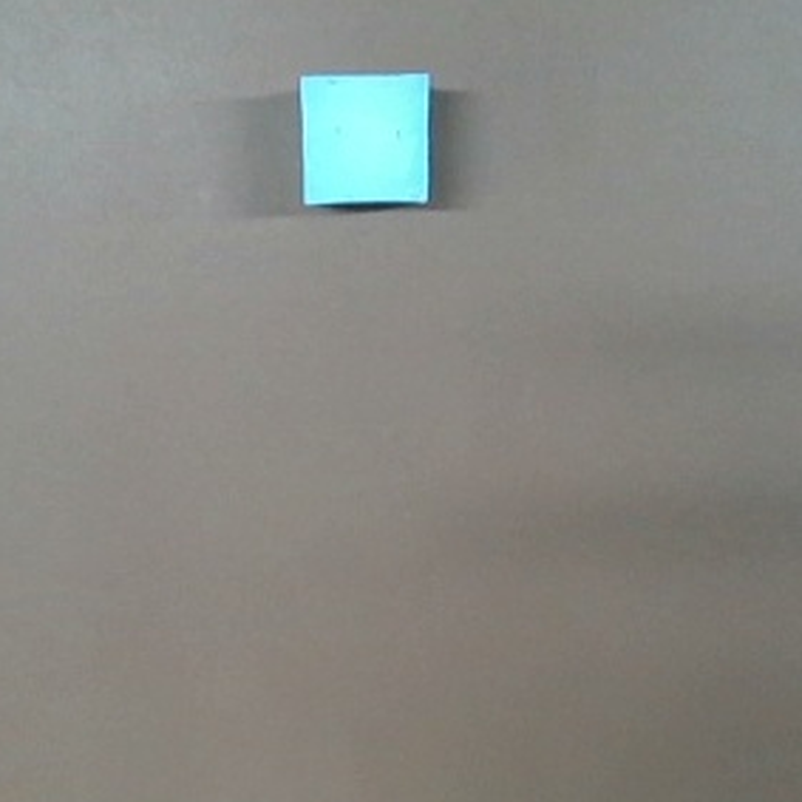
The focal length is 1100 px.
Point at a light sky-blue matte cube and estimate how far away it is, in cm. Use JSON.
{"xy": [361, 117], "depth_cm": 52.3}
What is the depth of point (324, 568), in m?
0.647
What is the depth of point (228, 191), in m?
0.590
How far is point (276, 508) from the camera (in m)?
0.638
